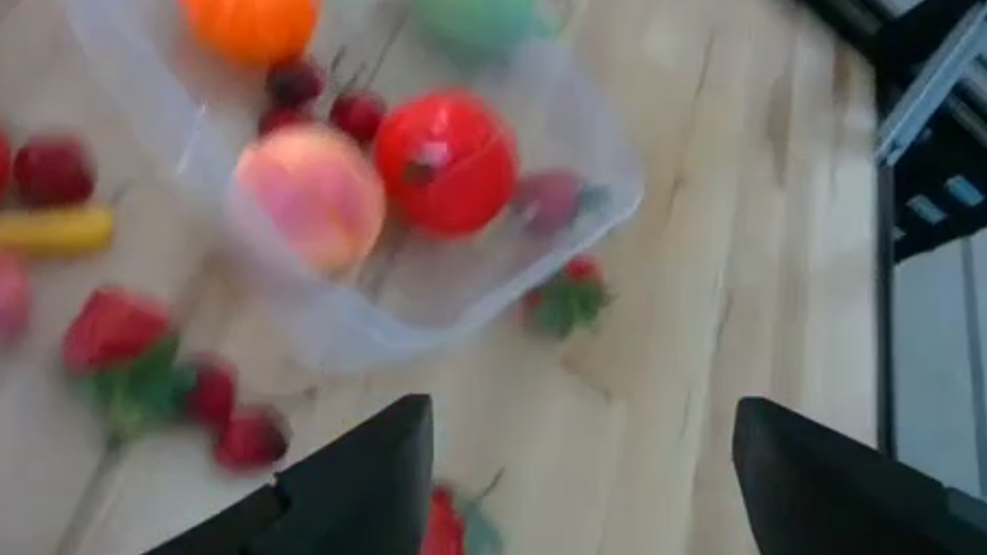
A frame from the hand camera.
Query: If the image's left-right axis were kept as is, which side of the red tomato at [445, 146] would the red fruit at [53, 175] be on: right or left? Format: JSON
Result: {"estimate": "left"}
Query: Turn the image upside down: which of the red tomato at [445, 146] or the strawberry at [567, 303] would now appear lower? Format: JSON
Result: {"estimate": "the red tomato"}
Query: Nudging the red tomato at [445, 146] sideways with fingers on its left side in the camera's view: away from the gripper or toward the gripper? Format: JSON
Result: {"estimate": "toward the gripper"}
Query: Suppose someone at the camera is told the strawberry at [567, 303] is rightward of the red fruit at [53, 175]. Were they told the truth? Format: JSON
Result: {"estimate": "yes"}
